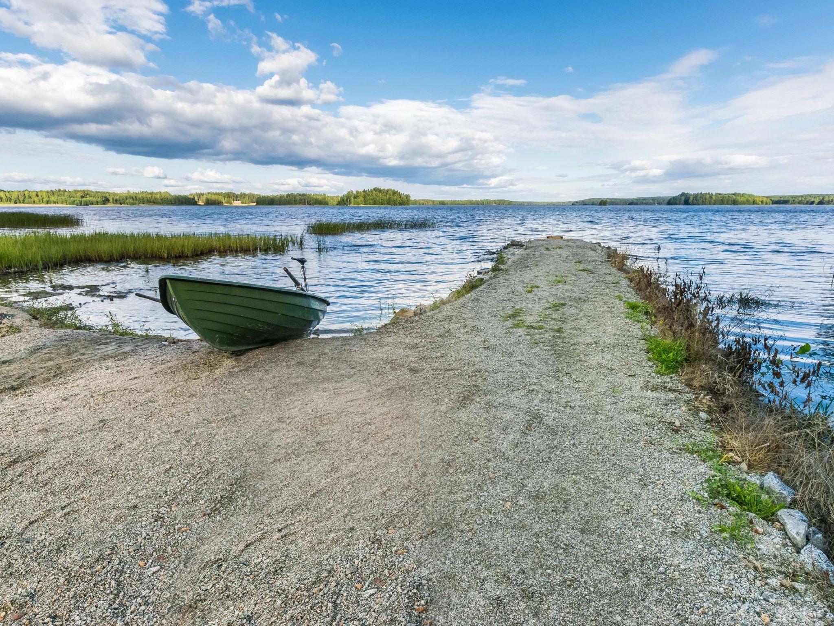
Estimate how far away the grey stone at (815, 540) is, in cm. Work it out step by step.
Opposite edges: (806, 533), (827, 546)
Actual size ≈ 15.7 cm
Size in pixels = √((827 − 806)² + (546 − 533)²) = 25 px
Focal length ≈ 450 px
Distance from the camera = focal length × actual size ÷ size in pixels = 450 × 15.7 ÷ 25 = 282.6 cm
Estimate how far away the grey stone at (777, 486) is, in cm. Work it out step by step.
Opposite edges: (764, 476), (790, 501)
Actual size ≈ 27.3 cm
Size in pixels = √((790 − 764)² + (501 − 476)²) = 36 px
Distance from the camera = focal length × actual size ÷ size in pixels = 450 × 27.3 ÷ 36 = 341.2 cm
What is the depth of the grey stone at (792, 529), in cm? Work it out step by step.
Opposite edges: (780, 509), (803, 547)
Actual size ≈ 29.2 cm
Size in pixels = √((803 − 780)² + (547 − 509)²) = 44 px
Distance from the camera = focal length × actual size ÷ size in pixels = 450 × 29.2 ÷ 44 = 298.6 cm
